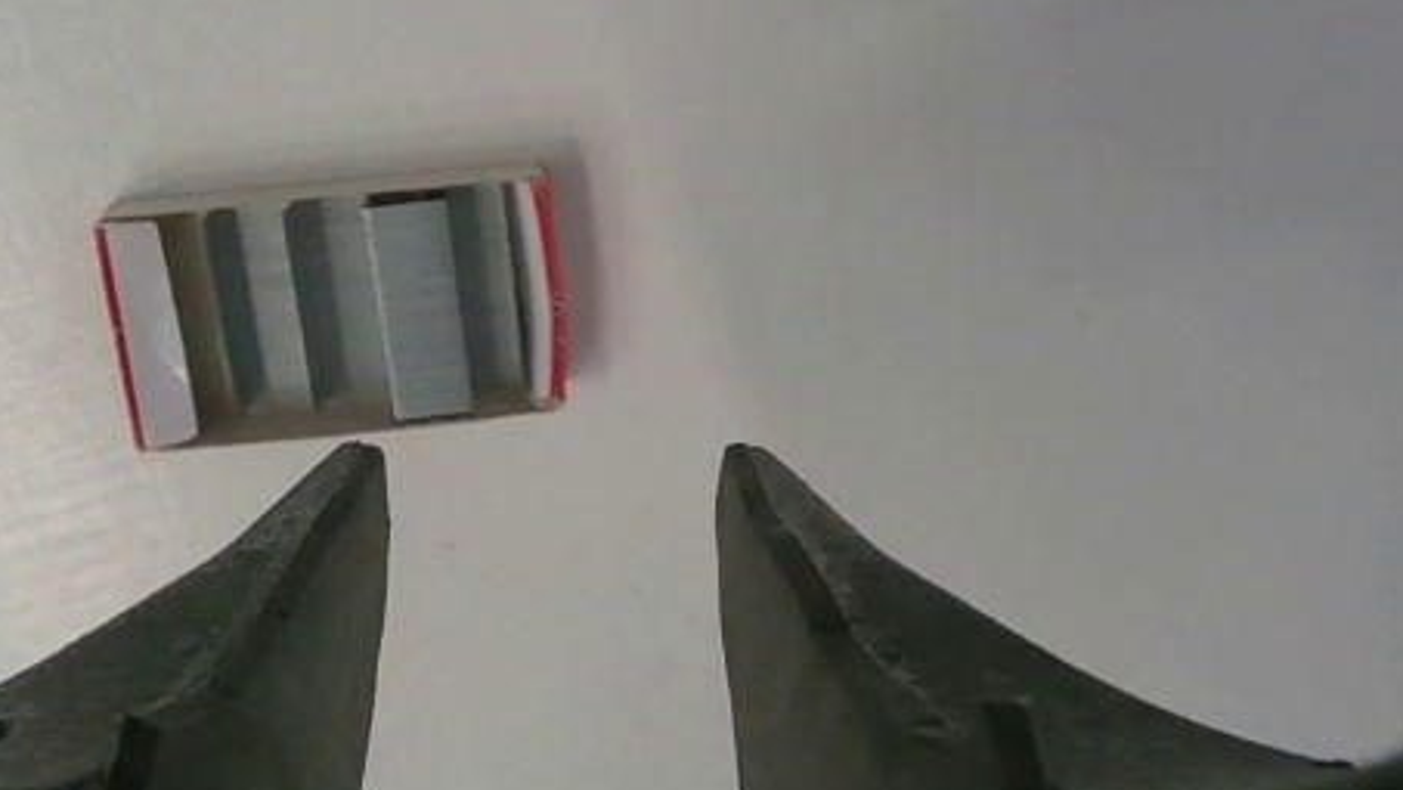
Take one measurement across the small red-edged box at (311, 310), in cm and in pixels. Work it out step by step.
Actual size ≈ 6.8 cm
Edges: (116, 327), (560, 289)
Size in the image = √((560 - 116)² + (327 - 289)²) = 446 px
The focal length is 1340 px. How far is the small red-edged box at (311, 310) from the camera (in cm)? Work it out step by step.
Depth = focal length · actual size / size in the image = 1340 · 6.8 / 446 = 20.4 cm
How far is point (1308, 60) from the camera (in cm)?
20.6
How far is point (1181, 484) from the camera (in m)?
0.231
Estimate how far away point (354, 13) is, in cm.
19.6
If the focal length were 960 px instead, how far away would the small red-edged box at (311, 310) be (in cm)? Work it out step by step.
Depth = focal length · actual size / size in the image = 960 · 6.8 / 446 = 14.6 cm
